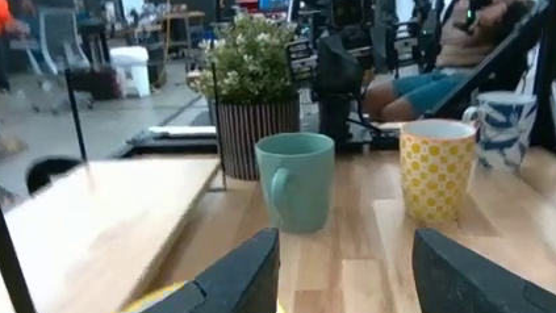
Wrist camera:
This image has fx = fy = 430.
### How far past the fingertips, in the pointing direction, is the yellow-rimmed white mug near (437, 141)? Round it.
35 cm along the approach axis.

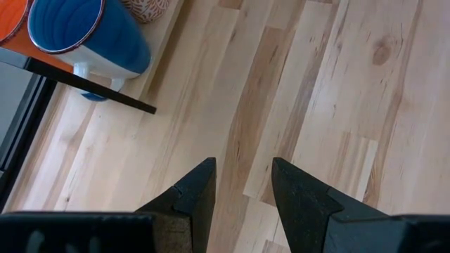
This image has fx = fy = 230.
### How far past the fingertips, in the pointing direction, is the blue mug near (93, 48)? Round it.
13 cm along the approach axis.

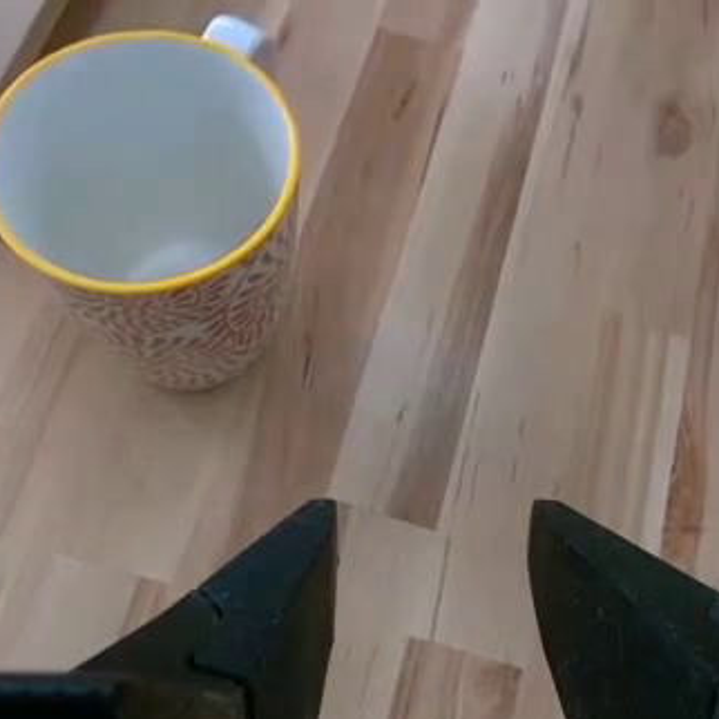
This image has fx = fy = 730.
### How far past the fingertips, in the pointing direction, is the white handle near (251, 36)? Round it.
16 cm along the approach axis.

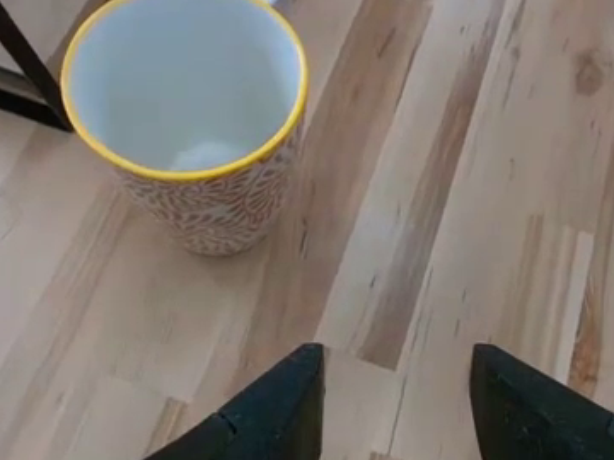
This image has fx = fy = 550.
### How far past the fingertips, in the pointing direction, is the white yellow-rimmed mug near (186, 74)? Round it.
16 cm along the approach axis.

